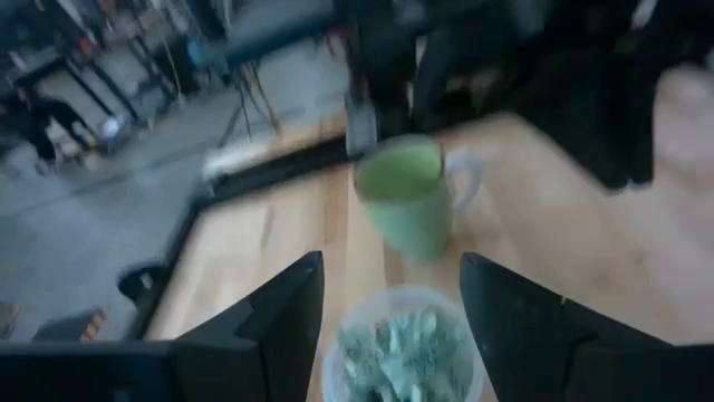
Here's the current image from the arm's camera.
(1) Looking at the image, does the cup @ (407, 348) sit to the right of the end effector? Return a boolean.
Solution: true
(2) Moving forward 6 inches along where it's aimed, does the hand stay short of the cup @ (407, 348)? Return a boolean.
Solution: false
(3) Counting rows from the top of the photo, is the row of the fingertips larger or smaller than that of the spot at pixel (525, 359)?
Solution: smaller
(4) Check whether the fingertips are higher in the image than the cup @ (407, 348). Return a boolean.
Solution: true
